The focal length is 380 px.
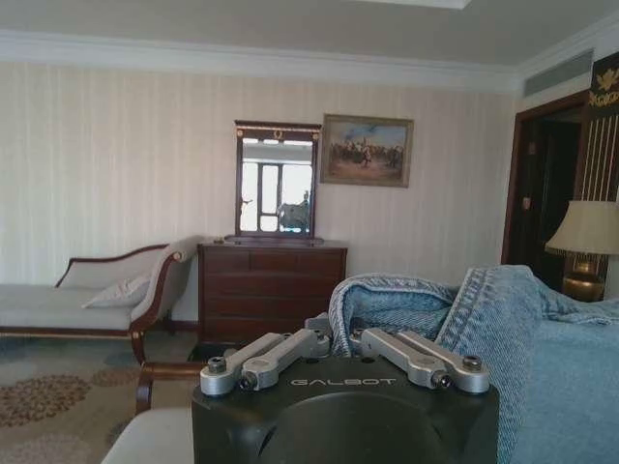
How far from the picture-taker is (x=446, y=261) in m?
3.603

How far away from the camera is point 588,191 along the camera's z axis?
2.578 meters

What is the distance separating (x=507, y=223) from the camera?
11.557ft

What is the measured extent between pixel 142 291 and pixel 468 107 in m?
3.160

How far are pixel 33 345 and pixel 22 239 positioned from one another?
37.31 inches

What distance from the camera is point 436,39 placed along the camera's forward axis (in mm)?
2854

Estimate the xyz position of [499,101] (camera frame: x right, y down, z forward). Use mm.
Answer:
(1732, -1248, 3466)

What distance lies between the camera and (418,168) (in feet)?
11.420

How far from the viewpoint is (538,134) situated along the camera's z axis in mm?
3365

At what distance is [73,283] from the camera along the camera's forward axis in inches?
125.28

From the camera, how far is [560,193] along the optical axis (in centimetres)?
328.1

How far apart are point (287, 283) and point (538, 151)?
98.97 inches

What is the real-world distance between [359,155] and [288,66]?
0.978m

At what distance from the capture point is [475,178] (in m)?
3.534

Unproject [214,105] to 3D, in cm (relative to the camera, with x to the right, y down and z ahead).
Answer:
(-82.7, -112.9, 326.7)

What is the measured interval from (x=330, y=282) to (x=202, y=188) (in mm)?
1394

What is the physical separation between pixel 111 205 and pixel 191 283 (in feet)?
3.171

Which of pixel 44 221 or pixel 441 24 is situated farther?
pixel 44 221

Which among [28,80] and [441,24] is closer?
[441,24]

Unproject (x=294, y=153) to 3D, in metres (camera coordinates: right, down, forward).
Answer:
(-0.140, -0.734, 3.336)

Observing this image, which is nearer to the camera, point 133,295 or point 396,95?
point 133,295
